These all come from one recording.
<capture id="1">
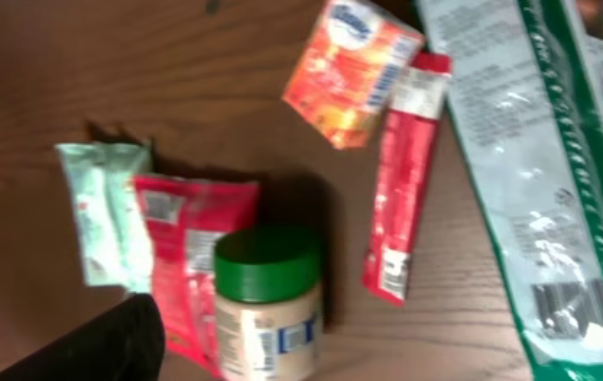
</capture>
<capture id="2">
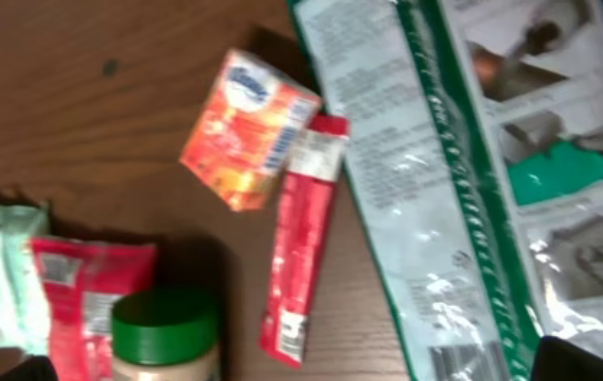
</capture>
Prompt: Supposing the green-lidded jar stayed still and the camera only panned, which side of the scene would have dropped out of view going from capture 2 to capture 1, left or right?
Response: right

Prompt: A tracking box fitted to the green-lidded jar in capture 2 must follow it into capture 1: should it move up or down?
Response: up

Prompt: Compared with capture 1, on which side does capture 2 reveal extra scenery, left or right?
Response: right

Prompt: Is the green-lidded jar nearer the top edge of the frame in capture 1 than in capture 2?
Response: yes

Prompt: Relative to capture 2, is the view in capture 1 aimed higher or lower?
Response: lower

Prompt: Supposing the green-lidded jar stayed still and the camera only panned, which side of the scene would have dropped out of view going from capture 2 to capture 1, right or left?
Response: right

